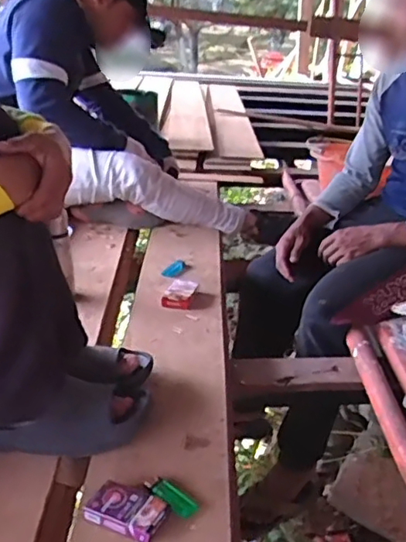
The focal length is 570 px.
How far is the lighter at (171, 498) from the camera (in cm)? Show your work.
Edges: (156, 479), (195, 514)
Physical size ~ 6.8 cm
Apparent size = sqrt((195 - 156)**2 + (514 - 479)**2) = 52 px
Distance = focal length * physical size / apparent size = 570 * 6.8 / 52 = 74.5 cm
